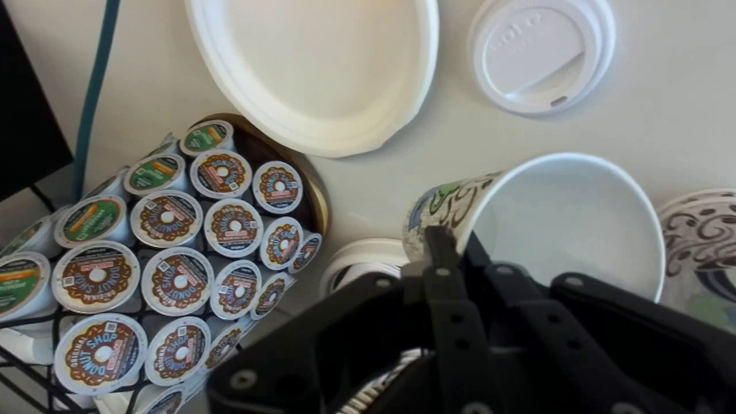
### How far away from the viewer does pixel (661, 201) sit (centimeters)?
approx. 30.7 centimeters

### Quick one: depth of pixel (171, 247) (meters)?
approx. 0.320 meters

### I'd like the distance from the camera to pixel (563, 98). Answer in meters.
approx. 0.279 meters

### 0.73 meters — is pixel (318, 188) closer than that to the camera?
yes

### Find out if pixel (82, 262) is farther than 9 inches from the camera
yes

